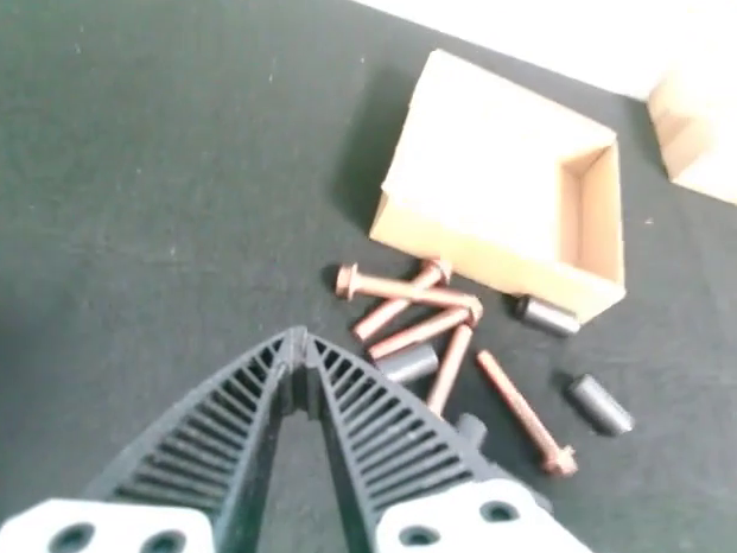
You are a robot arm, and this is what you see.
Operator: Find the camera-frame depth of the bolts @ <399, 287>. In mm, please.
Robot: Depth: 302 millimeters.
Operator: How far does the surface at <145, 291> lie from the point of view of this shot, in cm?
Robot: The depth is 27.2 centimeters.
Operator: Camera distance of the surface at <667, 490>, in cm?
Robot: That's 29.4 centimeters.
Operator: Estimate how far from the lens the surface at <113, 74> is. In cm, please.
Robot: Approximately 34.3 centimeters.
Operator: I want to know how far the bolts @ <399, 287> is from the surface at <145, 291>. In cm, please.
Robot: roughly 13.4 centimeters
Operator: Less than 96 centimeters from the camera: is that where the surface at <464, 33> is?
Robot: Yes.
